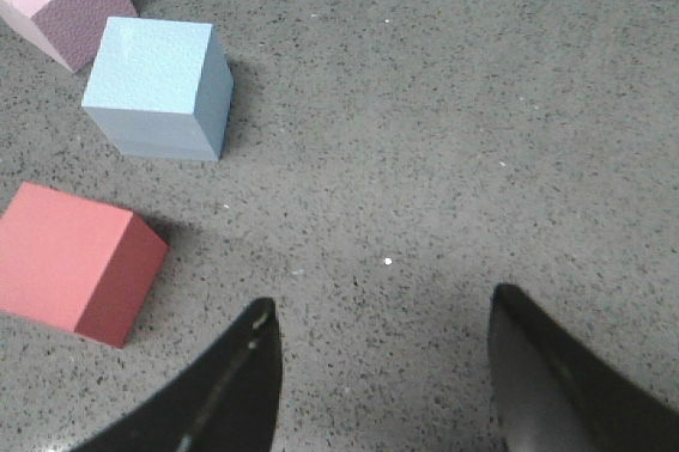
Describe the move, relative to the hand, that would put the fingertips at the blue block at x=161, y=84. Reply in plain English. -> Looks like 0.123 m left, 0.004 m up and 0.220 m forward.
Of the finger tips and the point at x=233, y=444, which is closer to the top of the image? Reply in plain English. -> The finger tips are closer to the top edge than the point at x=233, y=444.
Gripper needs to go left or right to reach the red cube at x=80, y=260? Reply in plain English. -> Looks like left.
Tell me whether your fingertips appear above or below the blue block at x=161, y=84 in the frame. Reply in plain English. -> The fingertips appear below the blue block at x=161, y=84 in the frame.
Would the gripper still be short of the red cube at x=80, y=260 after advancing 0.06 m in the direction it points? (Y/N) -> Y
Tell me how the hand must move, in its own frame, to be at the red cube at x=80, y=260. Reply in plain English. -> In the end effector's own frame, reaching the red cube at x=80, y=260 takes a move of 0.147 m left, 0.067 m down and 0.153 m forward.
